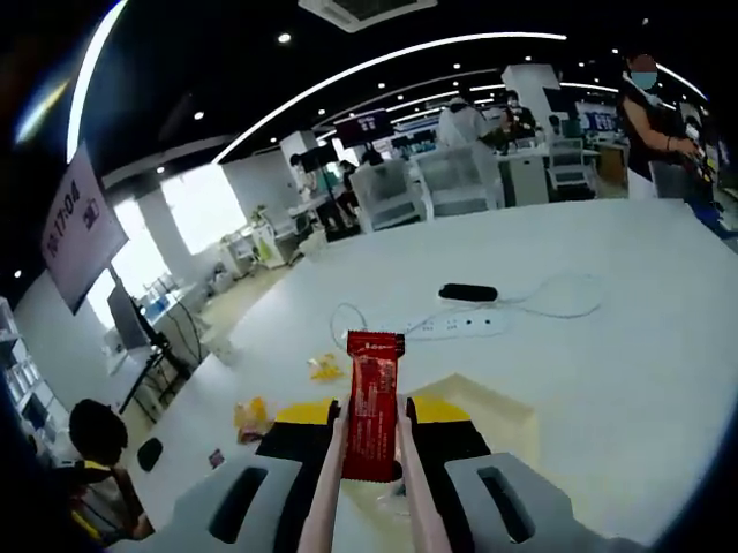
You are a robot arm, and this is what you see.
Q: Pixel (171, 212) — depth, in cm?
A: 341.8 centimeters
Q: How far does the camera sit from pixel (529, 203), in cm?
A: 214.0 centimeters
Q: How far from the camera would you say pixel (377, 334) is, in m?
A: 0.161 meters
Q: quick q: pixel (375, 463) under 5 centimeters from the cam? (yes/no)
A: no
